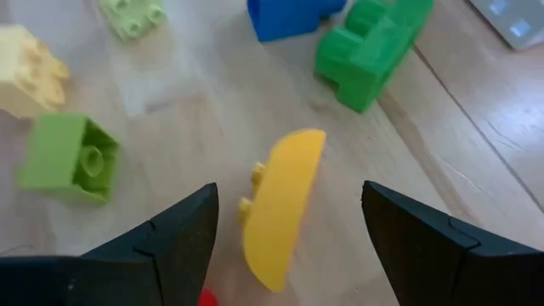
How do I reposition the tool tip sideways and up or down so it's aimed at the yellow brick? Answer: Left: 0.7 cm; down: 0.1 cm.
